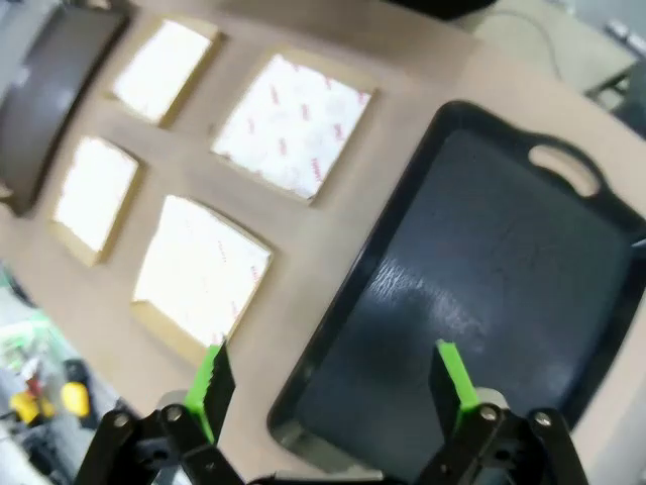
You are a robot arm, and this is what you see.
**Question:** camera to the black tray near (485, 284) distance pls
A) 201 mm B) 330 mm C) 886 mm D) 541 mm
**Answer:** B) 330 mm

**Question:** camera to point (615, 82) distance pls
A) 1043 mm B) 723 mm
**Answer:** A) 1043 mm

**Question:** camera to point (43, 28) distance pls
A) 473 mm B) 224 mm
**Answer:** A) 473 mm

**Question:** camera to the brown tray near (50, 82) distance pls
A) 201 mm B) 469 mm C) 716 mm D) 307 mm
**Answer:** B) 469 mm

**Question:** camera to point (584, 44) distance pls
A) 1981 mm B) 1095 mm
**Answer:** B) 1095 mm

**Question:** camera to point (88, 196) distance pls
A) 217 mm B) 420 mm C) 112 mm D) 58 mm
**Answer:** B) 420 mm

